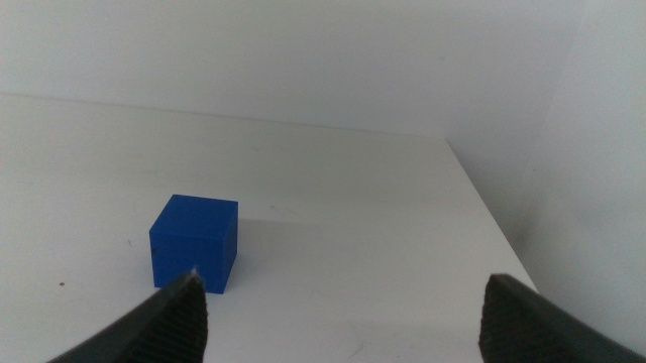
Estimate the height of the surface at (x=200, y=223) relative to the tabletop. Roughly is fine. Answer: It's 52 millimeters up.
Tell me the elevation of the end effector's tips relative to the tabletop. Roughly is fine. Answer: The tips are 163 millimeters up.
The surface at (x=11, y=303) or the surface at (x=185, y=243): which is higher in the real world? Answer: The surface at (x=185, y=243) is higher.
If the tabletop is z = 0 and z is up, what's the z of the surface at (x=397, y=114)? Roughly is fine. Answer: Its height is 31 millimeters.
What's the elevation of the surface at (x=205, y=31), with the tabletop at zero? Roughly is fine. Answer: It's 113 millimeters up.
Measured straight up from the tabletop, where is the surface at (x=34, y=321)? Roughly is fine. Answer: It's 0 millimeters up.
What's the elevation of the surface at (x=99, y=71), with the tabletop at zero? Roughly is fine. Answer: It's 42 millimeters up.
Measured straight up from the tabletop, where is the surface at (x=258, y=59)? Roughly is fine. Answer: Its height is 86 millimeters.
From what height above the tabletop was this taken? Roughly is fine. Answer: It's 246 millimeters up.
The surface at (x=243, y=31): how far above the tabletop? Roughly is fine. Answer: Its height is 120 millimeters.
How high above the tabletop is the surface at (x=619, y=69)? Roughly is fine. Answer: It's 153 millimeters up.
